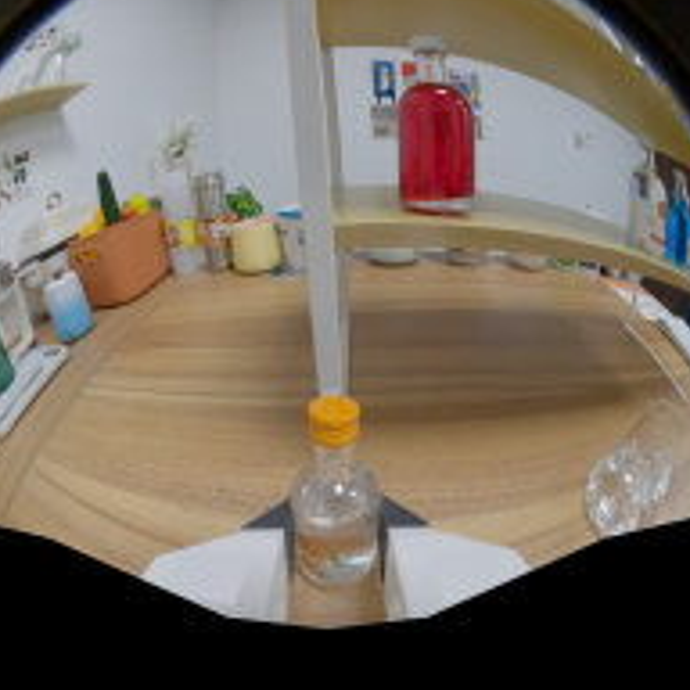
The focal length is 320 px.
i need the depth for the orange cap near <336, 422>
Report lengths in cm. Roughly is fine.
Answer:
9
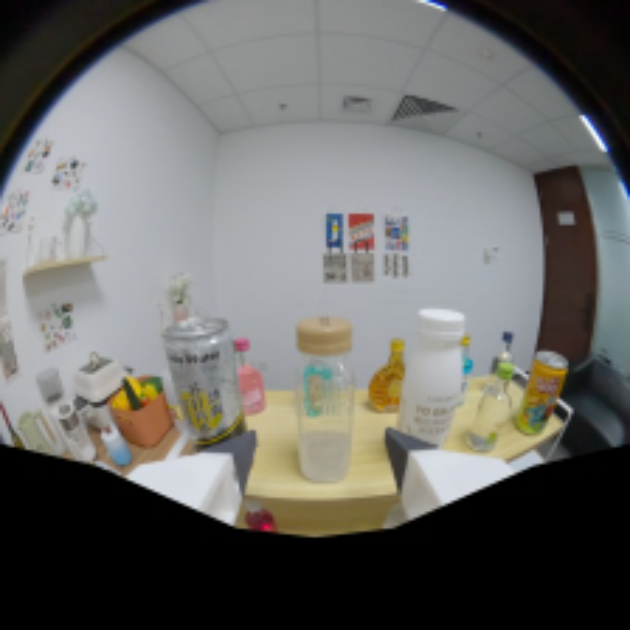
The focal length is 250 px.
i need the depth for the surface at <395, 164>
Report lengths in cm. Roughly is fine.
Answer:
174
